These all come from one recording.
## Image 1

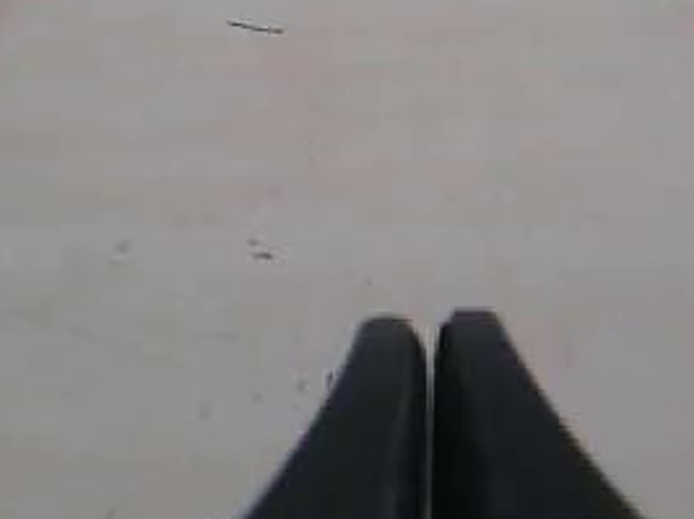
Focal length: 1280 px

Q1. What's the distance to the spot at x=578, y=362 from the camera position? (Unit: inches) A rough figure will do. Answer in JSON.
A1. {"result_in": 14}

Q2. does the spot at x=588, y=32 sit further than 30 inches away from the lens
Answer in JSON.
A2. {"result": false}

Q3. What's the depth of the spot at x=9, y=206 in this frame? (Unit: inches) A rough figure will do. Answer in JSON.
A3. {"result_in": 17}

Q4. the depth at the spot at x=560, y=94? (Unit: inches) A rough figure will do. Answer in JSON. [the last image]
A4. {"result_in": 17}

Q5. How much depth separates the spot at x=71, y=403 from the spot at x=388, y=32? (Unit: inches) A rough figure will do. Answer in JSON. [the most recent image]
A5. {"result_in": 4}

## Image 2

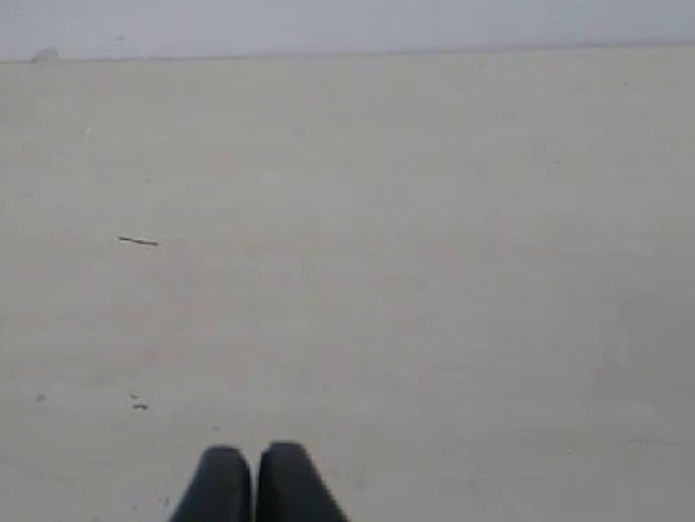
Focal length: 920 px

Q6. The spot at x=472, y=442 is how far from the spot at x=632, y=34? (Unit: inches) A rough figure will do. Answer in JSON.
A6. {"result_in": 16}

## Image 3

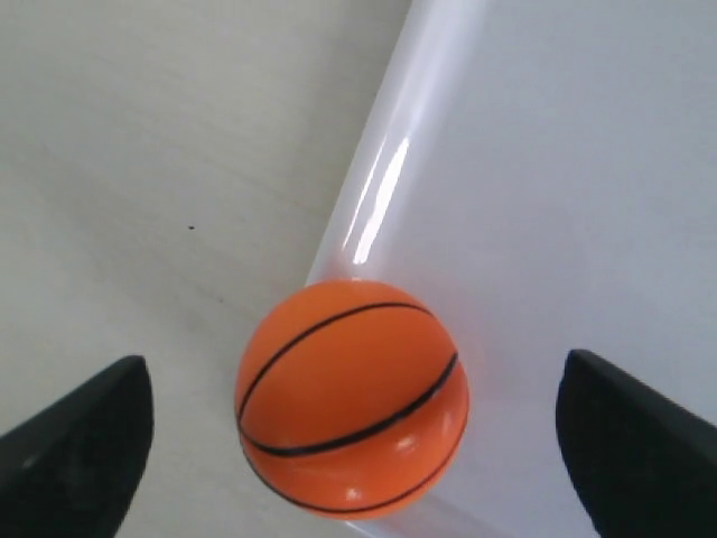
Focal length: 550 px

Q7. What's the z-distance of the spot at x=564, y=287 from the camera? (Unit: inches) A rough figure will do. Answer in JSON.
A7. {"result_in": 6}

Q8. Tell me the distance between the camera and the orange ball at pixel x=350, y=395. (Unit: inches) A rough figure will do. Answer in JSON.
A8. {"result_in": 5}

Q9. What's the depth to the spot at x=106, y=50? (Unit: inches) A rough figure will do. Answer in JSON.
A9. {"result_in": 8}

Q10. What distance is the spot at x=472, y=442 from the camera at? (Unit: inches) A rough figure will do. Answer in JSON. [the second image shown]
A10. {"result_in": 14}

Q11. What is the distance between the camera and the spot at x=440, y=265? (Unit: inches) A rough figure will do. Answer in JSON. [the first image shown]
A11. {"result_in": 15}

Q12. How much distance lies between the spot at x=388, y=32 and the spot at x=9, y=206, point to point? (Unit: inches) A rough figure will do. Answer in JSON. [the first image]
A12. {"result_in": 6}

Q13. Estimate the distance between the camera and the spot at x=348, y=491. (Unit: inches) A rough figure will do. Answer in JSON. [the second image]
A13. {"result_in": 13}

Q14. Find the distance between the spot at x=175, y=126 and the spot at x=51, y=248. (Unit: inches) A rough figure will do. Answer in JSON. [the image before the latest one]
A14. {"result_in": 6}

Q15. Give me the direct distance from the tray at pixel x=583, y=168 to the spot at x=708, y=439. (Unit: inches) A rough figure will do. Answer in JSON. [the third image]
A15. {"result_in": 3}

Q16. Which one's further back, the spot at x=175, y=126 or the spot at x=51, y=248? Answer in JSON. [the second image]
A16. {"result": "spot at x=175, y=126"}

